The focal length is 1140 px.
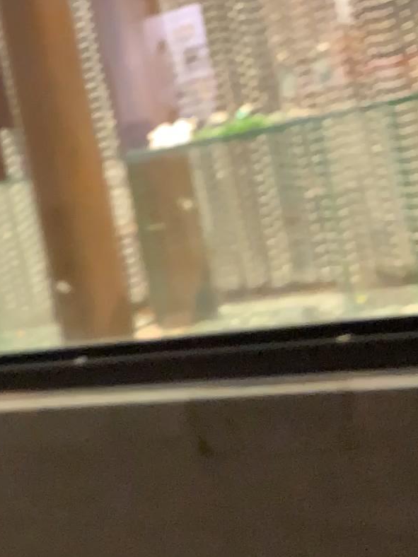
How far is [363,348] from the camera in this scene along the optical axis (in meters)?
1.44

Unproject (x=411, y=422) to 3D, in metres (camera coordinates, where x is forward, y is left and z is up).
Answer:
(1.36, -0.23, -0.17)

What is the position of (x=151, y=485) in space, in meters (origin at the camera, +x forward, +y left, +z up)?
(1.55, 0.08, -0.28)

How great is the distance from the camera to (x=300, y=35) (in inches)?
79.1

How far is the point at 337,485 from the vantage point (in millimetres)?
1424

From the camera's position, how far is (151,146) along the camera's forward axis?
189 cm

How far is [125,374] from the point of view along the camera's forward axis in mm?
1577

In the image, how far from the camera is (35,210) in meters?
1.74

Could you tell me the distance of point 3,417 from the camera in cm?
165

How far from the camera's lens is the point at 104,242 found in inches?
68.2

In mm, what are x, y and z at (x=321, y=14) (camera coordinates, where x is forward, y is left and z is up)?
(1973, -193, 453)

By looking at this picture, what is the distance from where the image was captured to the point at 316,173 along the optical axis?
202cm
